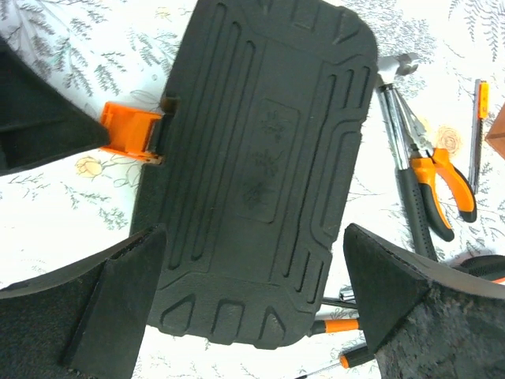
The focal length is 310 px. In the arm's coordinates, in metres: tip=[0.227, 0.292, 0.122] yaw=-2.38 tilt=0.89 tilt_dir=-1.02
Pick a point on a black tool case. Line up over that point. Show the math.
Black tool case: pixel (268, 158)
Where the gripper would land: (235, 221)
Gap right in the picture ≈ 0.022 m
Gap up in the picture ≈ 0.041 m
Picture right, in the arm's axes = (cos(yaw), sin(yaw)) = (cos(-2.38), sin(-2.38)) = (-0.724, -0.690)
Picture up, in the arm's axes = (-sin(yaw), cos(yaw)) = (0.690, -0.724)
Move = gap right * picture right + gap up * picture up = 0.022 * (-0.724, -0.690) + 0.041 * (0.690, -0.724) = (0.012, -0.045) m
Target = tip + move = (0.227, 0.292) + (0.012, -0.045) = (0.239, 0.247) m
Distance to move = sqrt(0.012^2 + (-0.045)^2) = 0.047 m
Lined up to begin with (within 0.02 m)? 0.047 >= 0.02, so no
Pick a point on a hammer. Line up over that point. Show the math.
Hammer: pixel (398, 67)
Where the gripper would land: (235, 221)
Gap right in the picture ≈ 0.168 m
Gap up in the picture ≈ 0.137 m
Picture right, in the arm's axes = (cos(yaw), sin(yaw)) = (cos(-2.38), sin(-2.38)) = (-0.724, -0.690)
Picture up, in the arm's axes = (-sin(yaw), cos(yaw)) = (0.690, -0.724)
Move = gap right * picture right + gap up * picture up = 0.168 * (-0.724, -0.690) + 0.137 * (0.690, -0.724) = (-0.027, -0.215) m
Target = tip + move = (0.227, 0.292) + (-0.027, -0.215) = (0.200, 0.077) m
Distance to move = sqrt((-0.027)^2 + (-0.215)^2) = 0.217 m
Lined up to begin with (within 0.02 m)? 0.217 >= 0.02, so no
